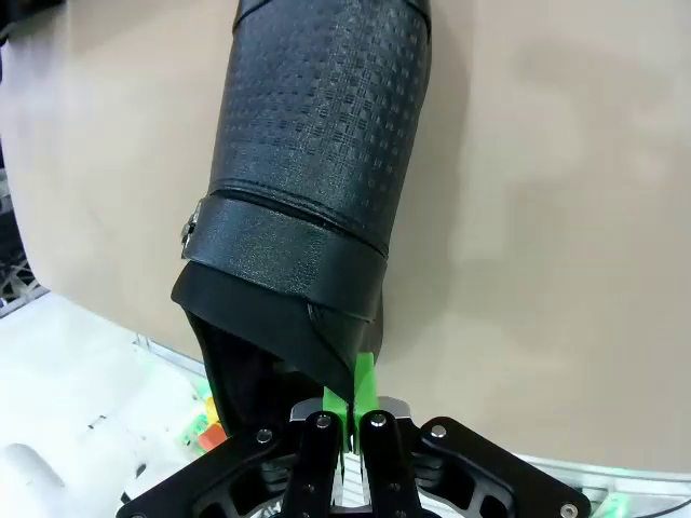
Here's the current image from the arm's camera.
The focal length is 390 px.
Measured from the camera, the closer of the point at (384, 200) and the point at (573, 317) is the point at (384, 200).
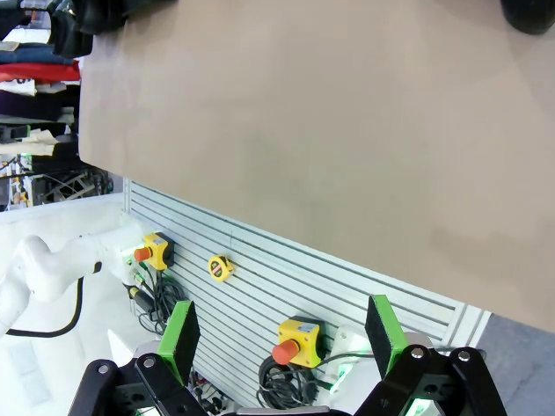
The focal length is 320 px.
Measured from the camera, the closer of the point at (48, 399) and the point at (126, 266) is the point at (126, 266).
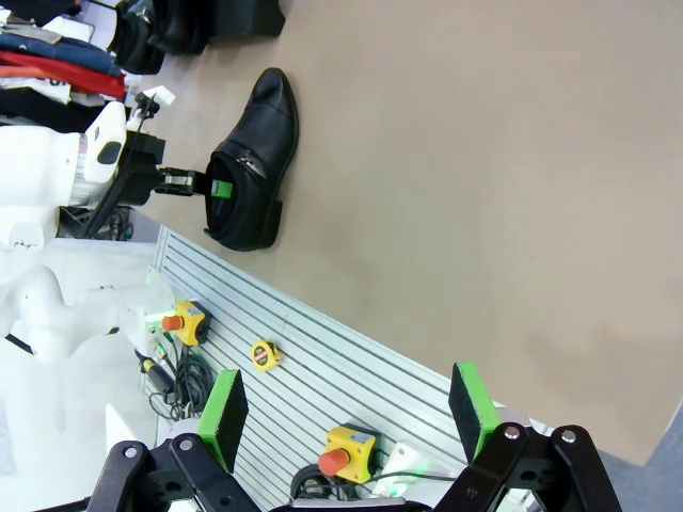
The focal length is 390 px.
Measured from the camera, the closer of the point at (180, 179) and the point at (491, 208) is the point at (491, 208).
